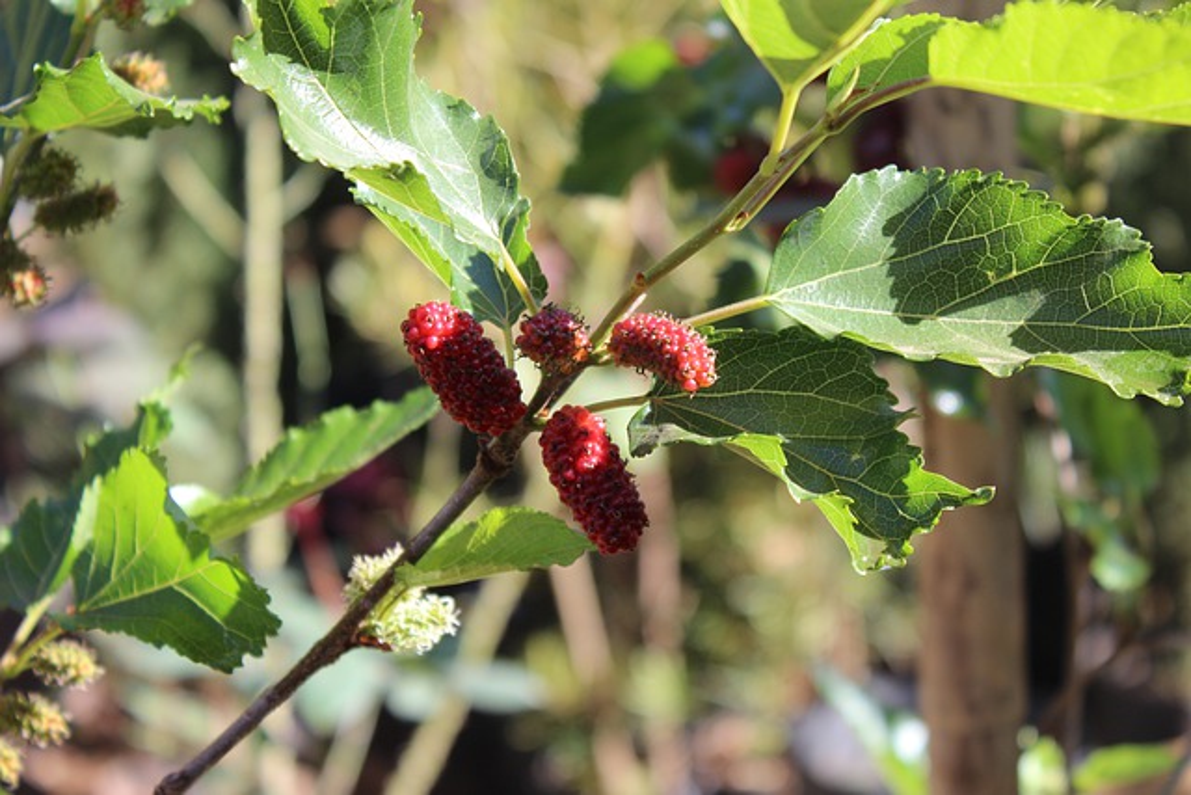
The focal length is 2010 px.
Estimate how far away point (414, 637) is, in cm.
32.0
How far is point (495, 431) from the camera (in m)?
0.313
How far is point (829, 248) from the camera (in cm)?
31.9
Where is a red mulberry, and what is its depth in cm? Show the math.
Position in the image: (592, 479)
Opposite edges: (559, 410), (629, 550)
Size in the image = √((629 − 559)² + (550 − 410)²) = 157 px
Actual size ≈ 2.4 cm
Distance = focal length × actual size ÷ size in the image = 2010 × 2.4 ÷ 157 = 30.7 cm
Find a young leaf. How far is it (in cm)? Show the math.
Position in the image: (812, 436)
Opposite edges: (655, 388), (979, 503)
Size in the image = √((979 − 655)² + (503 − 388)²) = 344 px
Actual size ≈ 5.4 cm
Distance = focal length × actual size ÷ size in the image = 2010 × 5.4 ÷ 344 = 31.6 cm
